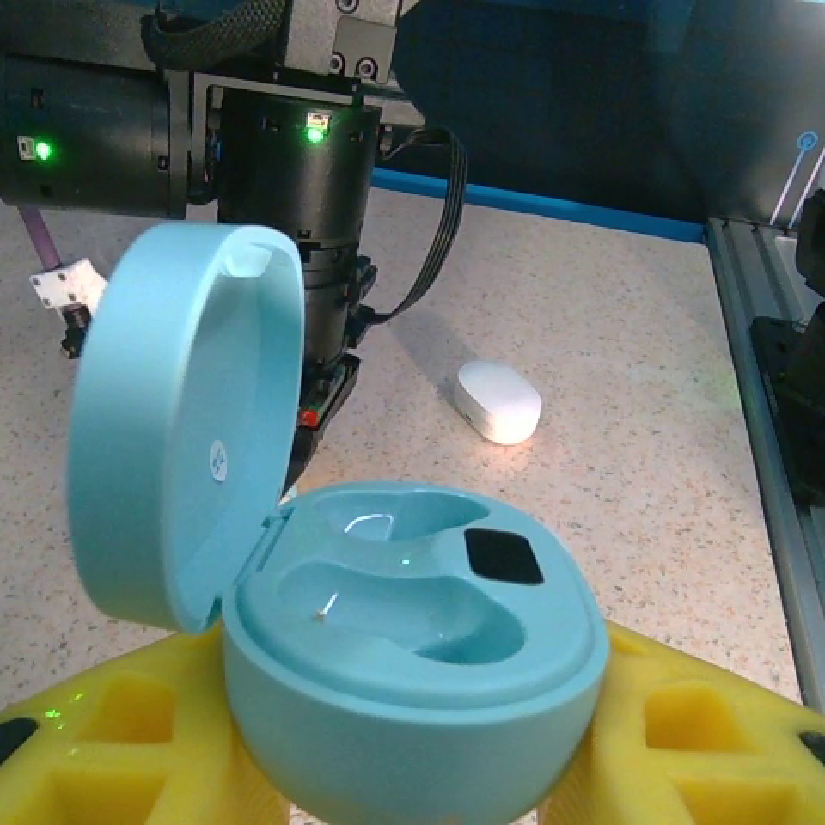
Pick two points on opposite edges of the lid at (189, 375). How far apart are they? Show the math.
Physical size ≈ 3.5 cm
Opposite edges: (154, 624), (210, 226)
Size in the image = √((210 - 154)² + (624 - 226)²) = 402 px
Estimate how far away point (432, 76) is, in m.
0.682
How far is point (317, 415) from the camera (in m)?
0.268
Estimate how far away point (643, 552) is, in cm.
34.1
